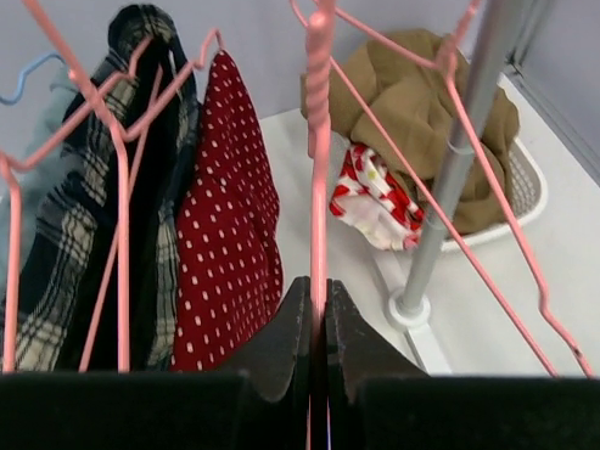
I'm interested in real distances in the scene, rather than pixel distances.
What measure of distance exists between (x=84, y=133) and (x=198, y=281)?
0.127 metres

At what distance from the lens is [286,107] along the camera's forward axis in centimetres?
82.9

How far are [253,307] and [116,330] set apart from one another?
3.75 inches

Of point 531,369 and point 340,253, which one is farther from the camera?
point 340,253

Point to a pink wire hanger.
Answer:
(320, 116)

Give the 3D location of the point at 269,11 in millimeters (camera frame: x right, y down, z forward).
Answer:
(-42, -296, 661)

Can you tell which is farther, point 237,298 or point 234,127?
point 234,127

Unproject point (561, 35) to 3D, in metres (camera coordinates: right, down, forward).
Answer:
(0.458, -0.332, 0.798)

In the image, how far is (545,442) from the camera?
0.030m

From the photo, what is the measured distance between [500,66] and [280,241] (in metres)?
0.481

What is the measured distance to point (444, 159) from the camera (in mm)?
342

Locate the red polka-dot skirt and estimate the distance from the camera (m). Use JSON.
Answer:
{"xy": [225, 237], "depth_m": 0.331}

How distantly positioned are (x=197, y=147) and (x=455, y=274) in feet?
1.452

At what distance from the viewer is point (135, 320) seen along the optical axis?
353 mm

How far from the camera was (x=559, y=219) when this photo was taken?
701 mm

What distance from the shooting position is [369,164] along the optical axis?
1.976 ft

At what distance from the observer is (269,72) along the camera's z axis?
75.1 cm

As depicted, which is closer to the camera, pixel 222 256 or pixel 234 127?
pixel 222 256

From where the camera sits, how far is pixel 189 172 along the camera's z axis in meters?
0.352
